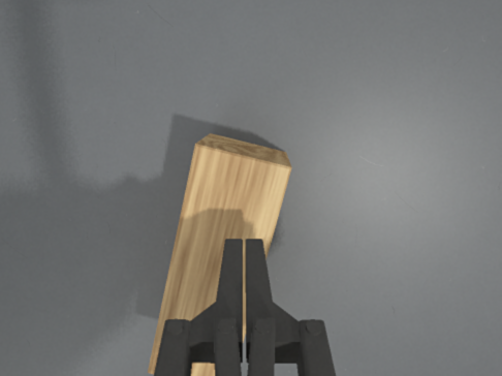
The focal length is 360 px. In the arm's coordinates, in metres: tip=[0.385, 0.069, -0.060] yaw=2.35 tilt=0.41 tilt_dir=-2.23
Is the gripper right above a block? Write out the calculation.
Block: pixel (216, 212)
Where the gripper would land: (246, 231)
Error right in the picture ≈ -0.013 m
Error up in the picture ≈ 0.009 m
Picture right, in the arm's axes = (cos(yaw), sin(yaw)) = (cos(2.35), sin(2.35)) = (-0.703, 0.711)
Picture up, in the arm's axes = (-sin(yaw), cos(yaw)) = (-0.711, -0.703)
Move = error right × picture right + error up × picture up = -0.013 × (-0.703, 0.711) + 0.009 × (-0.711, -0.703) = (0.003, -0.016) m
Target = tip + move = (0.385, 0.069) + (0.003, -0.016) = (0.388, 0.053) m
Length of the move = √(0.003² + (-0.016)²) = 0.016 m
Lined up (within 0.02 m)? 0.016 < 0.02, so yes
